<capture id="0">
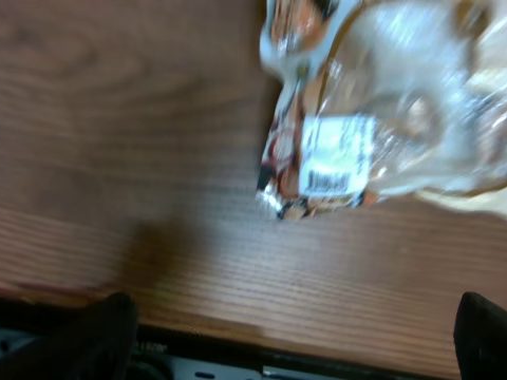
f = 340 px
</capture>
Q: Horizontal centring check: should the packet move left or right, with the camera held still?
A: Left.
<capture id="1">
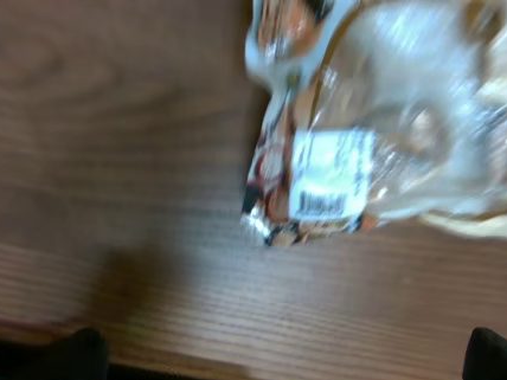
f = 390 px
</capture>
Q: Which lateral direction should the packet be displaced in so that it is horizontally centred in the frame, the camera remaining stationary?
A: Left.
